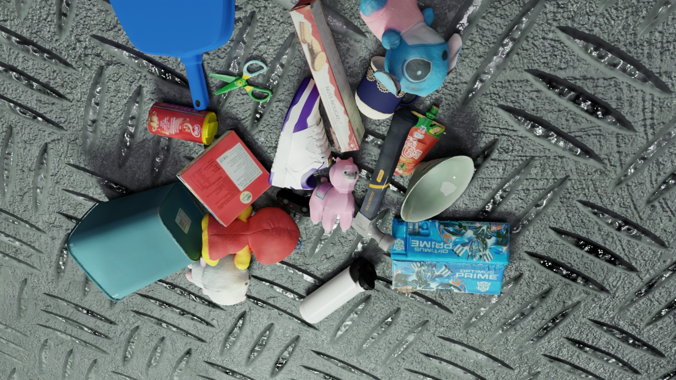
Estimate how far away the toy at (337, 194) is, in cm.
98.9
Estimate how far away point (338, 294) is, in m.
1.12
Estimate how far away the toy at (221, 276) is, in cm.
119.2
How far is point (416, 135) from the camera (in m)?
0.92
